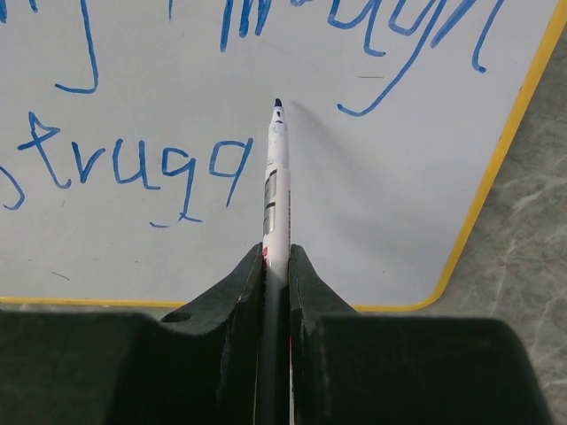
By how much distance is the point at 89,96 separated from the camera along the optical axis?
0.158 metres

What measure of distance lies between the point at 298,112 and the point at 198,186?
0.069 metres

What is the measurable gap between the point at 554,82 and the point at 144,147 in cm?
26.1

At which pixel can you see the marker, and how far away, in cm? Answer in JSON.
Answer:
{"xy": [275, 177], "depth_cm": 13.0}

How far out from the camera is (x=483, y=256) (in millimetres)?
245

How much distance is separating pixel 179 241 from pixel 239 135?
8.7cm

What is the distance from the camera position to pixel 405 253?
21.7 cm

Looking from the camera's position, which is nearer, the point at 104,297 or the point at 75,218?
the point at 75,218

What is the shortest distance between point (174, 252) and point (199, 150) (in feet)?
0.267

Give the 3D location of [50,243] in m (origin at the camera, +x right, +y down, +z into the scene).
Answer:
(-0.156, 0.021, 0.223)

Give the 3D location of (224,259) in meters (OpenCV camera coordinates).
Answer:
(-0.043, 0.032, 0.226)

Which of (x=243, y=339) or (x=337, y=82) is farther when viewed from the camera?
(x=337, y=82)

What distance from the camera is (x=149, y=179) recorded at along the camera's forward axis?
0.187 m

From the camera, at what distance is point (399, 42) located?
0.140 meters

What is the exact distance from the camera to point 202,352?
0.049 meters

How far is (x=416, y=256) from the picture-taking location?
0.714 feet

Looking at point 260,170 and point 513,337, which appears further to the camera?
point 260,170

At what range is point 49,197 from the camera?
0.651ft
